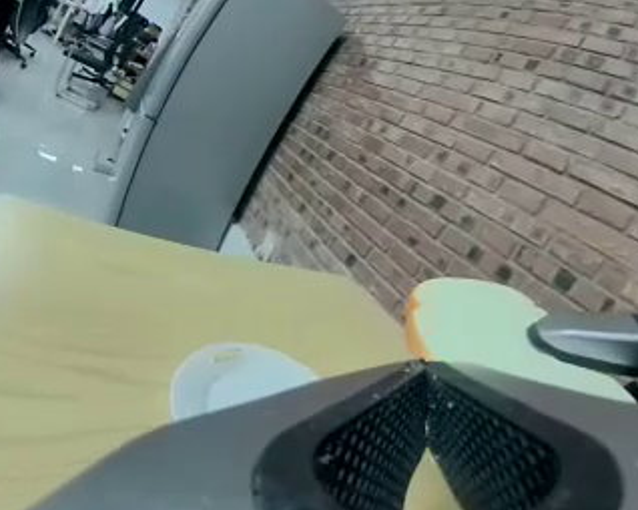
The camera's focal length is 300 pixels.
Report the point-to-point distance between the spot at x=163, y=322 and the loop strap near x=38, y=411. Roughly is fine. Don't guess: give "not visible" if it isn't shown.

not visible

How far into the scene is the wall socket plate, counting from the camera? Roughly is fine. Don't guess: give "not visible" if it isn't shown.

not visible

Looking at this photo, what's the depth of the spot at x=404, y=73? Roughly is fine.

95 cm

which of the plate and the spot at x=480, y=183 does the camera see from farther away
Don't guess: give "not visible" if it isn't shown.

the spot at x=480, y=183

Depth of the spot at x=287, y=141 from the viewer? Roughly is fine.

148 cm

